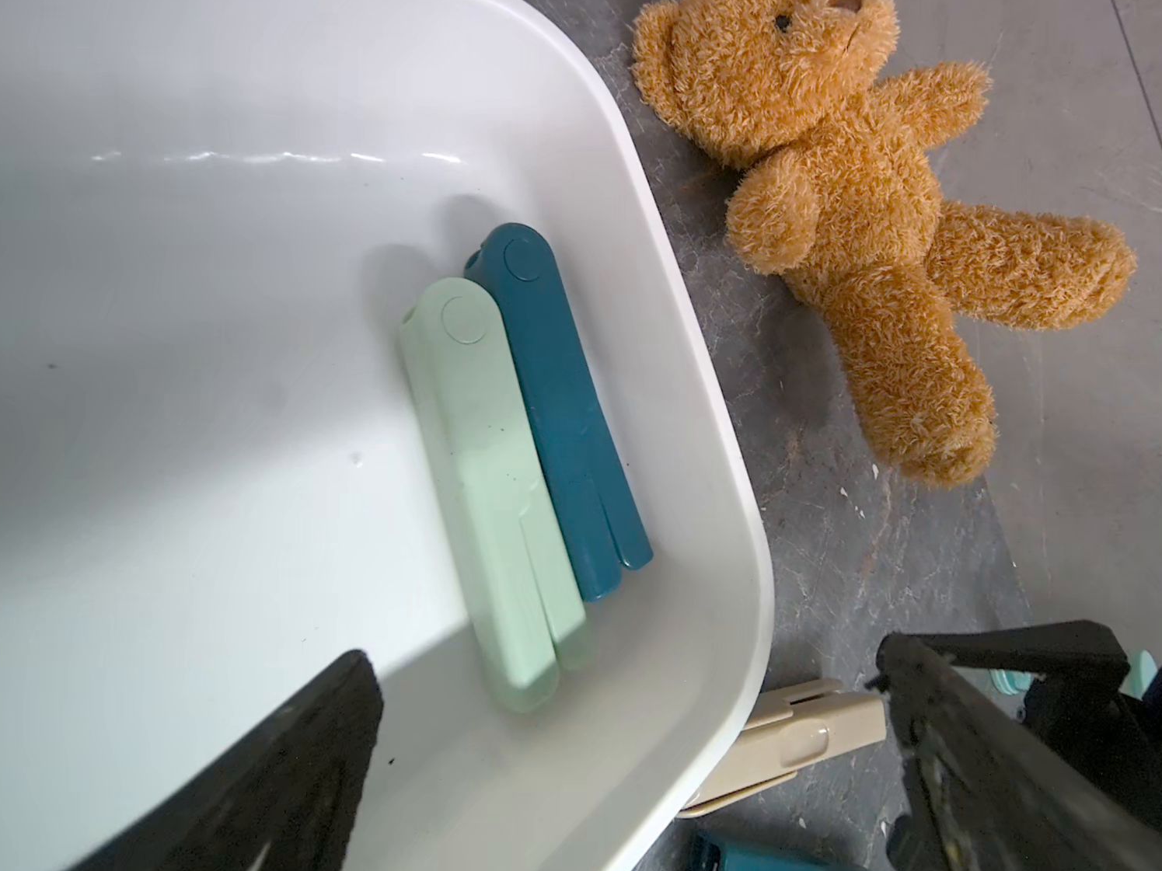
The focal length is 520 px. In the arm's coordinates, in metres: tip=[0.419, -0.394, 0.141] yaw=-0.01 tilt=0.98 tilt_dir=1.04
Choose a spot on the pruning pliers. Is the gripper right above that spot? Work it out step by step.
Pruning pliers: pixel (487, 472)
Where the gripper would land: (441, 641)
Offset right in the image: about -0.001 m
Offset up in the image: about 0.052 m
Image right, in the arm's axes = (cos(yaw), sin(yaw)) = (cos(-0.01), sin(-0.01)) = (1.000, -0.010)
Image up, in the arm's axes = (-sin(yaw), cos(yaw)) = (0.010, 1.000)
Move = offset right * image right + offset up * image up = -0.001 * (1.000, -0.010) + 0.052 * (0.010, 1.000) = (0.000, 0.052) m
New position = tip + move = (0.419, -0.394) + (0.000, 0.052) = (0.419, -0.342) m
Length of the move = sqrt(0.000^2 + 0.052^2) = 0.052 m
Lined up (within 0.02 m)? 0.052 >= 0.02, so no
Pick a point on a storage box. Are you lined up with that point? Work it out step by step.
Storage box: pixel (685, 398)
Where the gripper would land: (441, 641)
Offset right in the image: about 0.055 m
Offset up in the image: about 0.077 m
Image right, in the arm's axes = (cos(yaw), sin(yaw)) = (cos(-0.01), sin(-0.01)) = (1.000, -0.010)
Image up, in the arm's axes = (-sin(yaw), cos(yaw)) = (0.010, 1.000)
Move = offset right * image right + offset up * image up = 0.055 * (1.000, -0.010) + 0.077 * (0.010, 1.000) = (0.056, 0.076) m
New position = tip + move = (0.419, -0.394) + (0.056, 0.076) = (0.475, -0.318) m
Length of the move = sqrt(0.056^2 + 0.076^2) = 0.094 m
Lined up (within 0.02 m)? 0.094 >= 0.02, so no
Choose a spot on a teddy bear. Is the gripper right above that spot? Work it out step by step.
Teddy bear: pixel (843, 188)
Where the gripper would land: (441, 641)
Offset right in the image: about 0.176 m
Offset up in the image: about 0.216 m
Image right, in the arm's axes = (cos(yaw), sin(yaw)) = (cos(-0.01), sin(-0.01)) = (1.000, -0.010)
Image up, in the arm's axes = (-sin(yaw), cos(yaw)) = (0.010, 1.000)
Move = offset right * image right + offset up * image up = 0.176 * (1.000, -0.010) + 0.216 * (0.010, 1.000) = (0.178, 0.214) m
New position = tip + move = (0.419, -0.394) + (0.178, 0.214) = (0.597, -0.180) m
Length of the move = sqrt(0.178^2 + 0.214^2) = 0.278 m
Lined up (within 0.02 m)? 0.278 >= 0.02, so no
